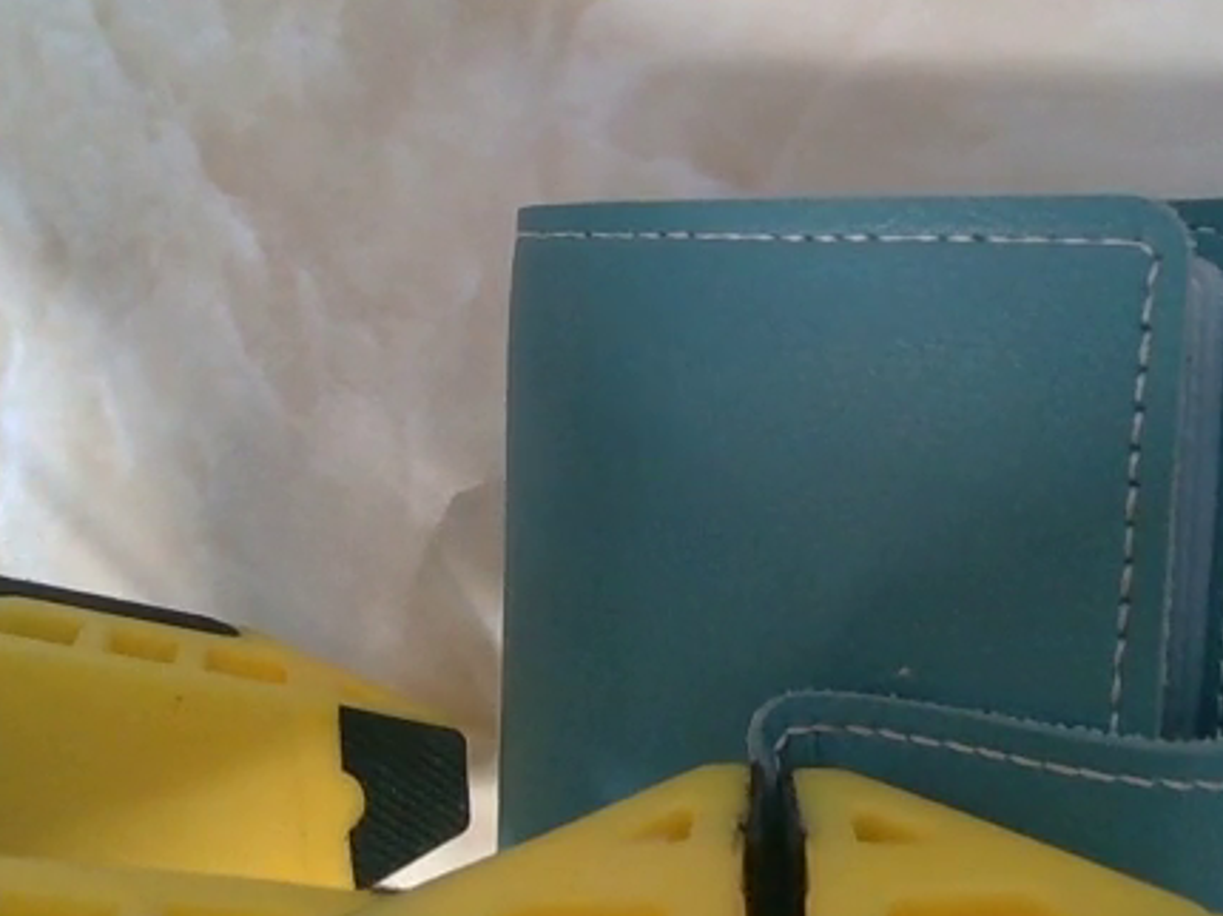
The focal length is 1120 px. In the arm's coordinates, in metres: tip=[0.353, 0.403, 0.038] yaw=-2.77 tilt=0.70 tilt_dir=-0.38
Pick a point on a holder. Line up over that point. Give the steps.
Holder: at (834, 476)
Going straight down, the gripper lands at: (919, 741)
Offset right in the picture ≈ 0.003 m
Offset up in the picture ≈ 0.029 m
Picture right, in the arm's axes = (cos(yaw), sin(yaw)) = (cos(-2.77), sin(-2.77)) = (-0.932, -0.363)
Picture up, in the arm's axes = (-sin(yaw), cos(yaw)) = (0.363, -0.932)
Move = offset right × picture right + offset up × picture up = 0.003 × (-0.932, -0.363) + 0.029 × (0.363, -0.932) = (0.008, -0.028) m
Target = tip + move = (0.353, 0.403) + (0.008, -0.028) = (0.361, 0.375) m
Distance to move = √(0.008² + (-0.028)²) = 0.029 m
Lined up before moving (within 0.02 m)? 0.029 ≥ 0.02, so no
